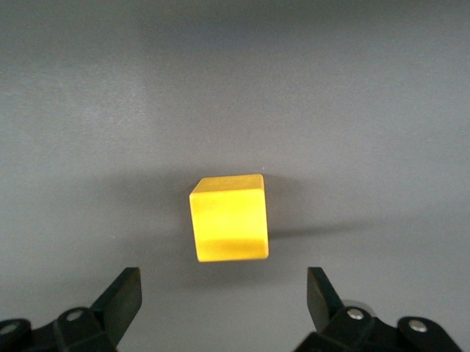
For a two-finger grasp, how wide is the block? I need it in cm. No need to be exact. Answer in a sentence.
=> I'd estimate 5 cm.
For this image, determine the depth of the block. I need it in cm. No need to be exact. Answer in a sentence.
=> It's about 18 cm away.
